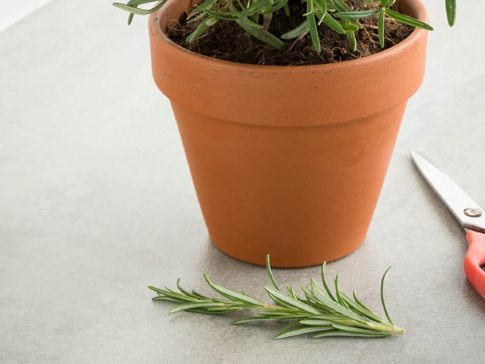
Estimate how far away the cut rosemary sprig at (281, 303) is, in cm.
119.6
